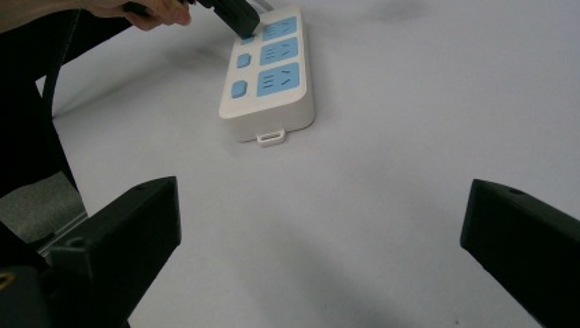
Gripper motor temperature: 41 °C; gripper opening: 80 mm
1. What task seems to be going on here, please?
Plugging in or unplugging a plug
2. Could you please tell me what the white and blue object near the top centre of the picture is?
It is a white power strip with light blue sockets and switches.
3. Distance, pixel column 449, row 145 to pixel column 260, row 213?
4.9 inches
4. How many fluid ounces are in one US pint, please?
16 fluid ounces
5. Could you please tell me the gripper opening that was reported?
80 mm
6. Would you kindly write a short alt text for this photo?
A hand holds a dark object against a power strip on a pale surface, with dark gripper jaws in the foreground.
7. Answer this for the image: pixel column 125, row 201 closer to the camera than the power strip seen at column 270, row 75? (yes/no)
Yes
